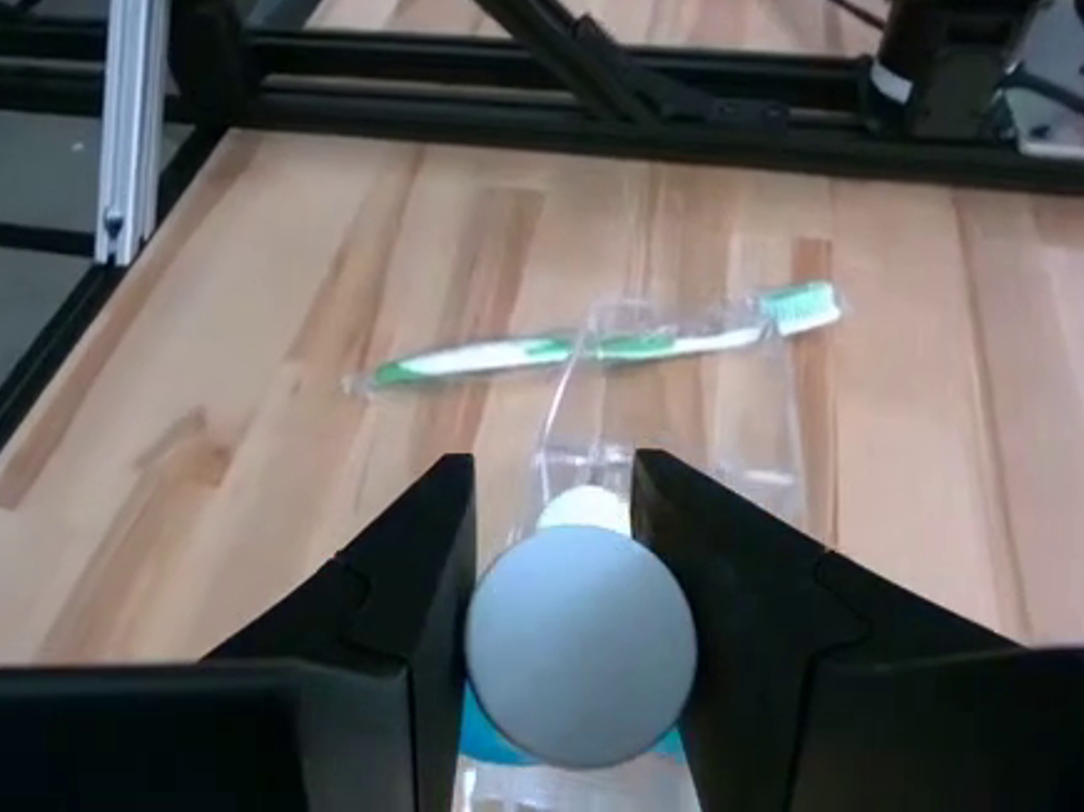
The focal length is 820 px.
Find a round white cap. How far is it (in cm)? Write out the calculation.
Location: (581, 626)
Edge pixels: (467, 647), (694, 647)
Apparent span = 694 - 467 = 227 px
Real span ≈ 2.2 cm
Depth = focal length · real span / apparent span = 820 · 2.2 / 227 = 7.9 cm
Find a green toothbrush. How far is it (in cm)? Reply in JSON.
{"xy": [803, 310], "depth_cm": 32.5}
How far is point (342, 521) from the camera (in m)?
0.291
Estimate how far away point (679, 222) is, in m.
0.374
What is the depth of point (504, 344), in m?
0.330
